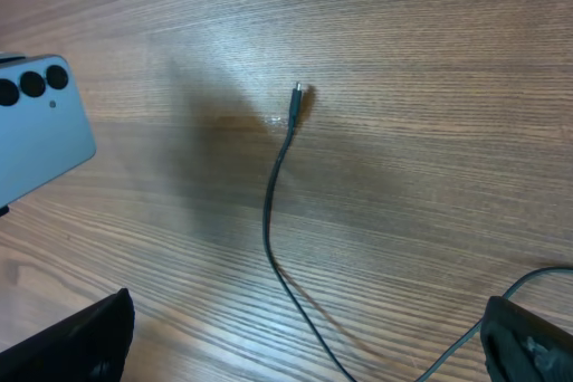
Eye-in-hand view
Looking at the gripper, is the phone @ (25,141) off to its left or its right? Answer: left
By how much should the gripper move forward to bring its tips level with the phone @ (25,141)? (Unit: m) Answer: 0.122
